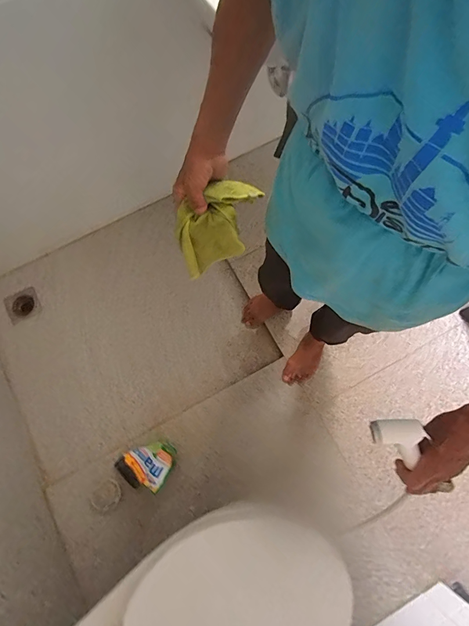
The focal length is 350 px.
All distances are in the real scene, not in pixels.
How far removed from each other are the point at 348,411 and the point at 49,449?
3.301 ft

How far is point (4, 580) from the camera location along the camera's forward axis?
841 millimetres

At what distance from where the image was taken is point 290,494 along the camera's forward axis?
1100 mm

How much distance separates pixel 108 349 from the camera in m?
1.296

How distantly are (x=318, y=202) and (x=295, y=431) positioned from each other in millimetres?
916

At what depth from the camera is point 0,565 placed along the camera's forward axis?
0.851m

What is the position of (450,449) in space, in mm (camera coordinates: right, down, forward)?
(293, 185, 476)

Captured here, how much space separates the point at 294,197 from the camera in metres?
0.461

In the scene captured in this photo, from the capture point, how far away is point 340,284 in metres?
0.499

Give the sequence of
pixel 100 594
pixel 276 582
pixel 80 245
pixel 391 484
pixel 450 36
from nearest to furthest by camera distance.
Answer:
pixel 450 36 → pixel 276 582 → pixel 100 594 → pixel 391 484 → pixel 80 245

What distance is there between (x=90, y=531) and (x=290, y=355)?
2.748ft

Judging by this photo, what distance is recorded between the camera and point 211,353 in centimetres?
126.5

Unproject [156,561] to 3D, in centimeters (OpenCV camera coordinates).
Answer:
(-15.7, 50.2, 70.7)

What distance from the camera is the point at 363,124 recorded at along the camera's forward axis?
24.8 centimetres

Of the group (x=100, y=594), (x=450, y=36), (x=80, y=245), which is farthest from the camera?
(x=80, y=245)

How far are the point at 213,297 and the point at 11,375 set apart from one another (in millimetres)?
765

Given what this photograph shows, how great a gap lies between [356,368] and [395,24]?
1139 mm

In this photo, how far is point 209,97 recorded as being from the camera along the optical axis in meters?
0.492

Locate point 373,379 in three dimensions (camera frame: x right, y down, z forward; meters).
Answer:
(0.477, 0.228, 1.203)

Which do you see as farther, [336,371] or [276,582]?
[336,371]

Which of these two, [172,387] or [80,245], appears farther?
[80,245]

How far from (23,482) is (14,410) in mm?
238

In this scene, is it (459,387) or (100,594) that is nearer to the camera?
(100,594)
